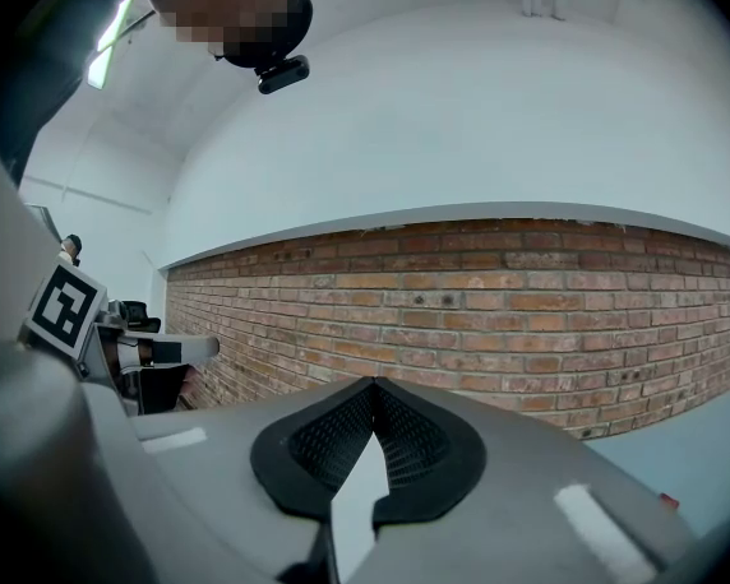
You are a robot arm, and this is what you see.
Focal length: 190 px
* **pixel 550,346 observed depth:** 37.8 centimeters
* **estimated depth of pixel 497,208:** 37.4 centimeters
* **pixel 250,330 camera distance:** 87.1 centimeters
